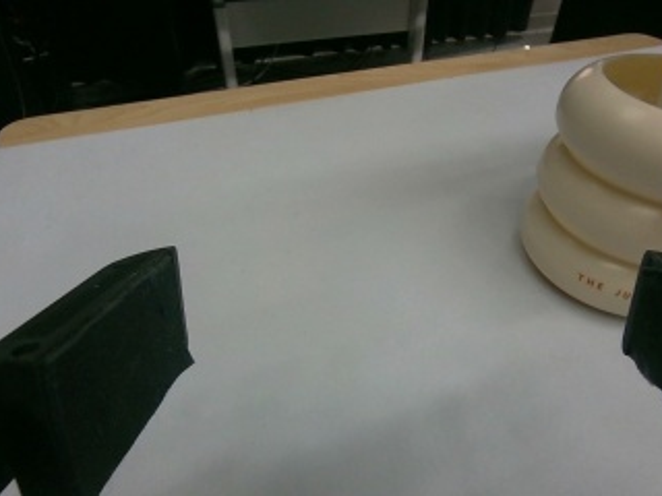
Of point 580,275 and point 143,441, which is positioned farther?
point 580,275

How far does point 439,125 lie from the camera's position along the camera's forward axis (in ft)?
1.18

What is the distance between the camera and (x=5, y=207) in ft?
0.93

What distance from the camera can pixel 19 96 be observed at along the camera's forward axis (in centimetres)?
116.5

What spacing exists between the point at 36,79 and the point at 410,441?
156.5 cm

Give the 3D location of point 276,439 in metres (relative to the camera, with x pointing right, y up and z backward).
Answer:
(-0.021, -0.073, -0.173)

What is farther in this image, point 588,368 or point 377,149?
point 377,149

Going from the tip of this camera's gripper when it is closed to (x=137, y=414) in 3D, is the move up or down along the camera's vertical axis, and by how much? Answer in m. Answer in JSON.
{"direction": "down", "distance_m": 0.018}

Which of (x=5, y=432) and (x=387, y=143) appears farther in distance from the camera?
(x=387, y=143)

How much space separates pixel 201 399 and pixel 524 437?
129 mm

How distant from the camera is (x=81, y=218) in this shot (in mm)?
276

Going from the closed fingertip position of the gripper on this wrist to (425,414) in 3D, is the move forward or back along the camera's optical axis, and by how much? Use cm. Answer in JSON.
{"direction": "forward", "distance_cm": 6.5}

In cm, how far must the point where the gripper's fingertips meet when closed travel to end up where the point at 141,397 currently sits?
6.4

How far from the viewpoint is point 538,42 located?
93.88 inches

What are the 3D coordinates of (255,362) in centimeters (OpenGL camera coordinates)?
(-3.2, -5.0, -19.8)

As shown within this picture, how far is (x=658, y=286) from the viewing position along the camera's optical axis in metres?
0.07

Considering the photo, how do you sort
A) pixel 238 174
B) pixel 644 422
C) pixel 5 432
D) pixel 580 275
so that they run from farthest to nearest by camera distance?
pixel 238 174 → pixel 580 275 → pixel 644 422 → pixel 5 432

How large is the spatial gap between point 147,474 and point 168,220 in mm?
149

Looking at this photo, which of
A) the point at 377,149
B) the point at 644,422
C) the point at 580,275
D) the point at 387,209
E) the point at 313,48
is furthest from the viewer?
the point at 313,48

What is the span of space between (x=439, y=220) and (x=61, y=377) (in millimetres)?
237

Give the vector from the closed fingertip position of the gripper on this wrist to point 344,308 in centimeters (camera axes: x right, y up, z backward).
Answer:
(-1.1, -2.2, -10.7)

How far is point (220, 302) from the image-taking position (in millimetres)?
224

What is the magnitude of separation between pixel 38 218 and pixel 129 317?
0.828 feet

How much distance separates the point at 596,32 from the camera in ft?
3.96

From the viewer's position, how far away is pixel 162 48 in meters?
1.52

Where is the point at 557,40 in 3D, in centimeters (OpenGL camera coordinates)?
(71.8, 65.9, -136.9)

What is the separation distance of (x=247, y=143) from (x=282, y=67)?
183.6 cm
